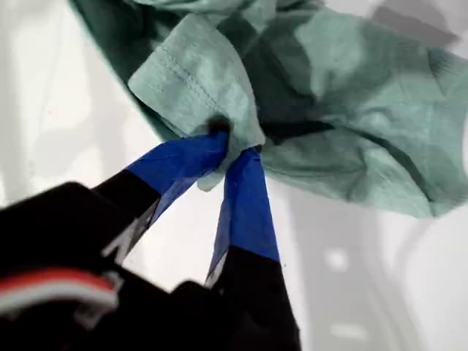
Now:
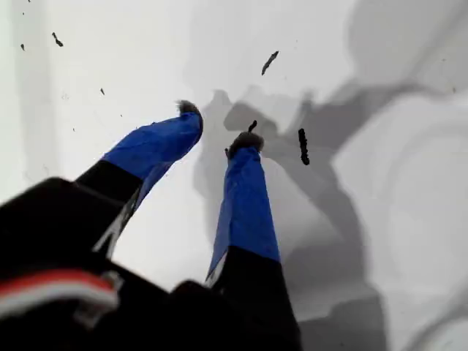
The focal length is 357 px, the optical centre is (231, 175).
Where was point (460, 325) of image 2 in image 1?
out of view
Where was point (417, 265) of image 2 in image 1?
out of view
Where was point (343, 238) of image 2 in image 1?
out of view
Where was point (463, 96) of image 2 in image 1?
out of view
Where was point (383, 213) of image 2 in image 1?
out of view
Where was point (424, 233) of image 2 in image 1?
out of view
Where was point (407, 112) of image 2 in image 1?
out of view
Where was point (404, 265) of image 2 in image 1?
out of view
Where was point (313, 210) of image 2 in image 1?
out of view
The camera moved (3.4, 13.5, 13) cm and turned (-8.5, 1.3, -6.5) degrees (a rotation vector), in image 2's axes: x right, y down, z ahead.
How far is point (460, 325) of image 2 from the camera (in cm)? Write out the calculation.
Same point in image 1: out of view, so can't triangulate
Estimated depth ≈ 16.3 cm
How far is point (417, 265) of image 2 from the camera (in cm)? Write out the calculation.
Same point in image 1: out of view, so can't triangulate
Estimated depth ≈ 16.6 cm
